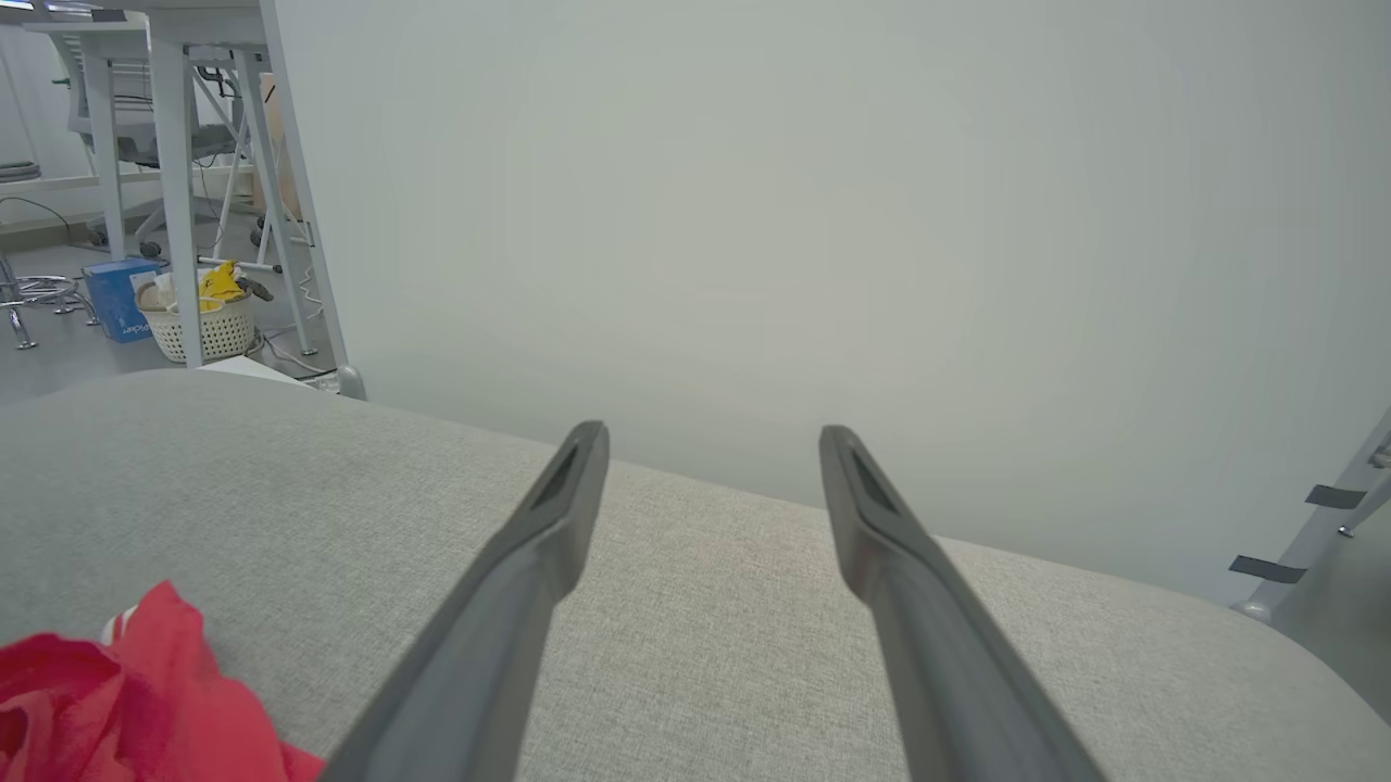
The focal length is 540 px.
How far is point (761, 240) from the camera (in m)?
0.52
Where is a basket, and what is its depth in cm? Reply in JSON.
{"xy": [224, 324], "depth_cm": 129.9}
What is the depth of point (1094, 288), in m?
0.45
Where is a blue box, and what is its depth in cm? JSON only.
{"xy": [113, 278], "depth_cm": 131.9}
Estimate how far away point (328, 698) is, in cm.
23.4
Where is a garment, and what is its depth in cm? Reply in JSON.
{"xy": [123, 709], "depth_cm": 18.5}
